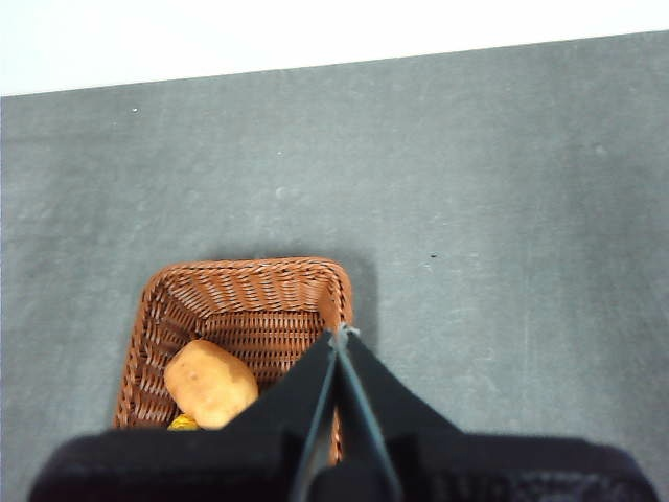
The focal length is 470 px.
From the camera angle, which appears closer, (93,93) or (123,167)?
(123,167)

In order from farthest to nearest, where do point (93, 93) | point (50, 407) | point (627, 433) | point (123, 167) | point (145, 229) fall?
point (93, 93) → point (123, 167) → point (145, 229) → point (50, 407) → point (627, 433)

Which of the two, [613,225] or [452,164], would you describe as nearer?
[613,225]

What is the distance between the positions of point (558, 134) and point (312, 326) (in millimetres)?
343

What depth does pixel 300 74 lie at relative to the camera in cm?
61.2

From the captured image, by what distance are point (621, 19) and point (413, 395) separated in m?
0.64

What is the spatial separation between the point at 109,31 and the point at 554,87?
53.8 cm

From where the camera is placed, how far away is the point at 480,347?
0.44m

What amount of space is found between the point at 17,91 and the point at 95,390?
466 mm

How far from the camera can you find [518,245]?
47.4 centimetres

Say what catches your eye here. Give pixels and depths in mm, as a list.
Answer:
- basket (235, 314): 470 mm
- potato (210, 383): 378 mm

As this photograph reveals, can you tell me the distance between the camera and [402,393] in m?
0.09

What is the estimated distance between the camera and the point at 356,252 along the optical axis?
0.49 meters

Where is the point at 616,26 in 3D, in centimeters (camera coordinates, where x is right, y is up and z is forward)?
(32.7, 26.7, 56.5)

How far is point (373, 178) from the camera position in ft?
1.74

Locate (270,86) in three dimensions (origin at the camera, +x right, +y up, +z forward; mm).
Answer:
(-94, 211, 609)

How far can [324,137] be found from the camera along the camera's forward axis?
0.56 m

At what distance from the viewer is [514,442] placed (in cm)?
5.7
